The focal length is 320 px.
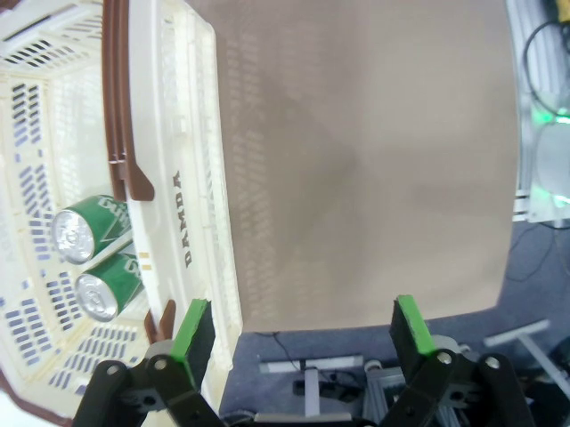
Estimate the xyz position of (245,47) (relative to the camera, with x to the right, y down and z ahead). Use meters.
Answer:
(-0.042, -0.184, 0.311)

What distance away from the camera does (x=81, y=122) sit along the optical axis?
33.8 centimetres

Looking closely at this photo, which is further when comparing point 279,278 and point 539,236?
point 539,236

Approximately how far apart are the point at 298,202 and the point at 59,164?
32.0 cm

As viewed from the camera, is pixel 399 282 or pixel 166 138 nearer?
pixel 166 138

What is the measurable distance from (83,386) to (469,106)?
54.7 centimetres

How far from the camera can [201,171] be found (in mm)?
271

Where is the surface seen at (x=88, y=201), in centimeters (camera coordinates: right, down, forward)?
(-18.0, -1.6, 26.0)

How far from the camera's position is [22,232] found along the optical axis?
29.2 centimetres

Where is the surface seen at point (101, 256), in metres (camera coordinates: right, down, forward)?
(-0.174, 0.035, 0.272)

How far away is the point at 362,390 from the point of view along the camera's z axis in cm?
149.9

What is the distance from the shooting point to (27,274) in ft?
0.967

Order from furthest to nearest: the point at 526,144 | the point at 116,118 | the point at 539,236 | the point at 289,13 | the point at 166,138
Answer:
1. the point at 539,236
2. the point at 526,144
3. the point at 289,13
4. the point at 166,138
5. the point at 116,118

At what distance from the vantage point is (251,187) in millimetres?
355

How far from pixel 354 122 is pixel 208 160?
0.158 m

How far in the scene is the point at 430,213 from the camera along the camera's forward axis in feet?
1.161

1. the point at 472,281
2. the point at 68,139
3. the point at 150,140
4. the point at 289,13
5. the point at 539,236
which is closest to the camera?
the point at 150,140

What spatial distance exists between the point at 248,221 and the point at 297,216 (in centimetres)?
5.5

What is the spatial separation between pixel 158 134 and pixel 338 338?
56.46 inches

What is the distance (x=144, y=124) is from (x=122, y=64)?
3.7 centimetres

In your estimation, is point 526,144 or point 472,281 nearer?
point 472,281

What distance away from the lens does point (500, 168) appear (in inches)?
13.10

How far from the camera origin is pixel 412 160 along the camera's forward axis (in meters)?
0.338
